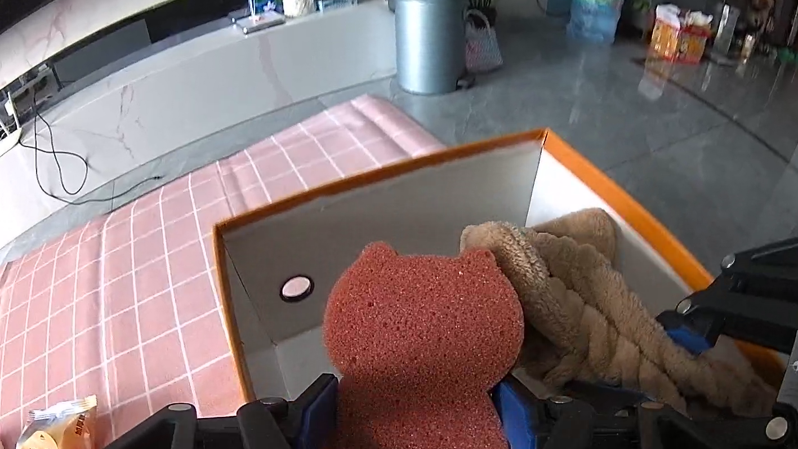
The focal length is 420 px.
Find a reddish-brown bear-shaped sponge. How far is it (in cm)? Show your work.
Pixel: (422, 334)
Endpoints: (341, 373), (506, 373)
Span in pixels = 506 - 341 = 165 px
Actual span ~ 5.0 cm
Depth = focal length * actual span / span in pixels = 420 * 5.0 / 165 = 12.7 cm
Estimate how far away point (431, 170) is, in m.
0.224
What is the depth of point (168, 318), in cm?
28.3
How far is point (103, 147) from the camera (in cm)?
101.4
